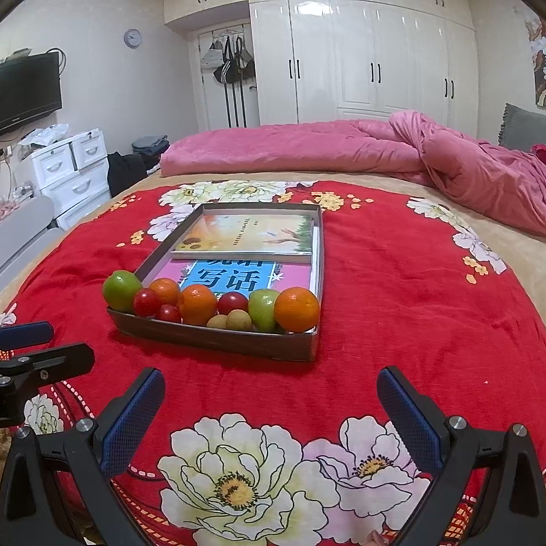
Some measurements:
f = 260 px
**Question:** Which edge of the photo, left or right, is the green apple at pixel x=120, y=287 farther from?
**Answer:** right

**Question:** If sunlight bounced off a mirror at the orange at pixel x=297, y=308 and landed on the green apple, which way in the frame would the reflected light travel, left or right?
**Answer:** left

